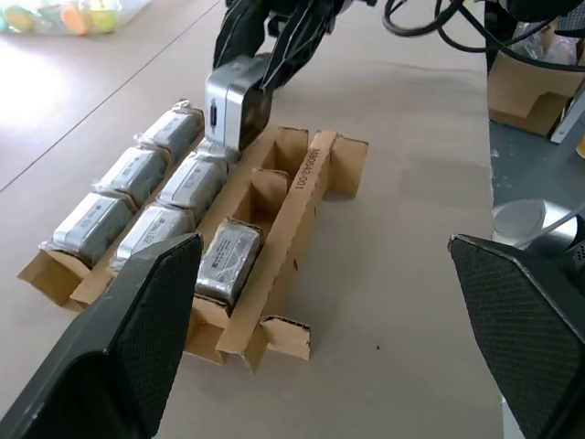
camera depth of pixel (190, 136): 0.276 metres
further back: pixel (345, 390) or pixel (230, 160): pixel (230, 160)
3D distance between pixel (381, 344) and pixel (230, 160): 0.153 metres
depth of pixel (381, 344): 0.203 metres
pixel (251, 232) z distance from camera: 0.202 metres
